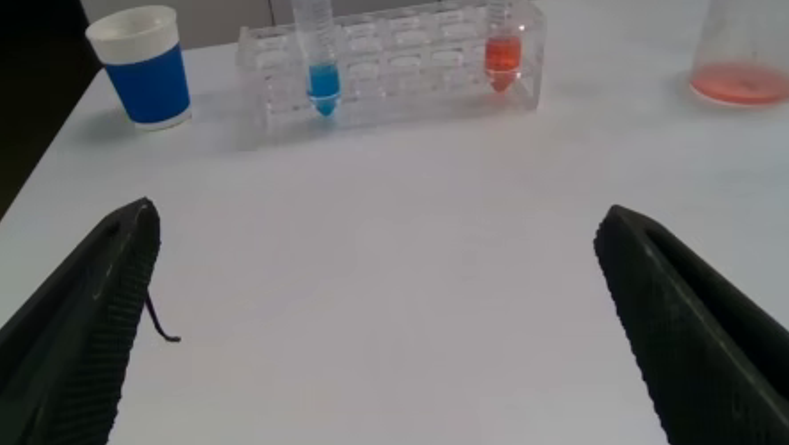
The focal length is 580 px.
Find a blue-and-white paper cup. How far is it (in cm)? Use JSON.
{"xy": [134, 38], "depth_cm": 46.7}
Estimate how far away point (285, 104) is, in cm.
46.7
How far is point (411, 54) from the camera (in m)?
0.443
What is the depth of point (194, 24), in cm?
128.7
